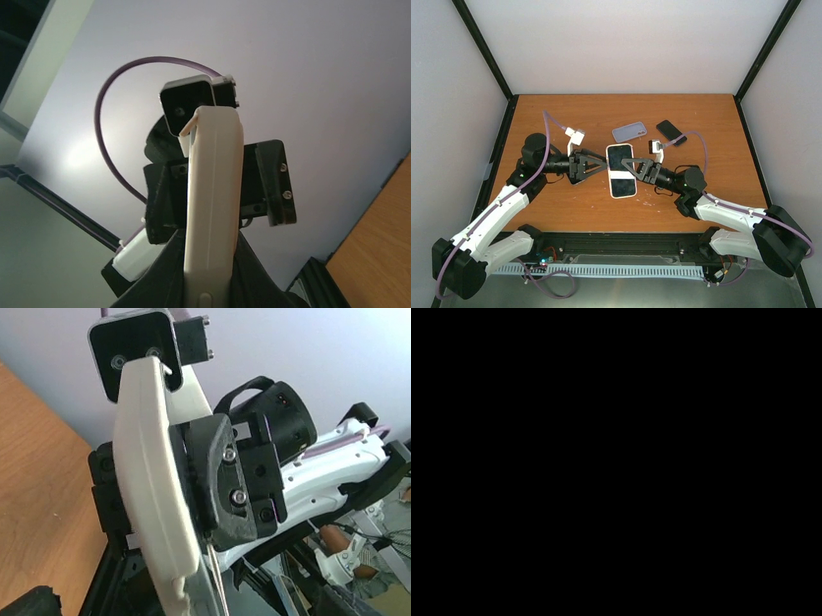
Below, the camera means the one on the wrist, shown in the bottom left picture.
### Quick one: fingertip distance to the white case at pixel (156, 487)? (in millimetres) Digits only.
37

